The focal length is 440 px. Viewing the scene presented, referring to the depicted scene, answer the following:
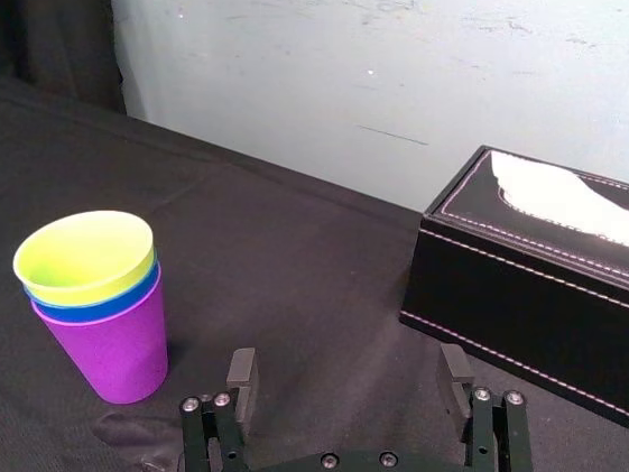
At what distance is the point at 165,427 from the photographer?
0.827 feet

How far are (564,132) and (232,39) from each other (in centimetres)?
56.3

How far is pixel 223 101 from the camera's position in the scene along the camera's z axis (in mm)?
879

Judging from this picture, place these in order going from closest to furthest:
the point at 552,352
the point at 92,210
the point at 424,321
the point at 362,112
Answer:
the point at 552,352 → the point at 424,321 → the point at 92,210 → the point at 362,112

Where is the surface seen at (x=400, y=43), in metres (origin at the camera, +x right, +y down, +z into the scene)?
(0.122, -0.273, 0.626)

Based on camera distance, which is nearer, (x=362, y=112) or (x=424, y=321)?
(x=424, y=321)

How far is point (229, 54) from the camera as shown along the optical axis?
81.2 cm

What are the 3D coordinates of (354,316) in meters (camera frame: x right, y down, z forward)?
(0.030, 0.060, 0.328)

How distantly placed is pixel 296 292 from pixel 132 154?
0.994 ft

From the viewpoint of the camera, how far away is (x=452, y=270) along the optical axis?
0.903 feet

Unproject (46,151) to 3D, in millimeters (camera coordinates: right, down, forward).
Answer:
(-316, -99, 523)

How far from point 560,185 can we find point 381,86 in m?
0.451

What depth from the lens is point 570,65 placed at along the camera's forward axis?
526 mm

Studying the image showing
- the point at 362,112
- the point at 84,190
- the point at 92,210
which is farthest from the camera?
the point at 362,112

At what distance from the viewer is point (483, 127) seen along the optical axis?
2.026ft

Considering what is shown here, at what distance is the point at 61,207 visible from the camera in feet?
1.414

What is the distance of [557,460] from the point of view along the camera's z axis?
0.243 meters

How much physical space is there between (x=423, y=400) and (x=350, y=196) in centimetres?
24.1

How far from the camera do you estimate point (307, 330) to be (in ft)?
1.037

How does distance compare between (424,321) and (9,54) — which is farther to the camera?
(9,54)

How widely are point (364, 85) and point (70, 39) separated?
55.5 centimetres

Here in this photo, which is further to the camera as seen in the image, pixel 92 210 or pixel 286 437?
pixel 92 210

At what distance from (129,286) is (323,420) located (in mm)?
136
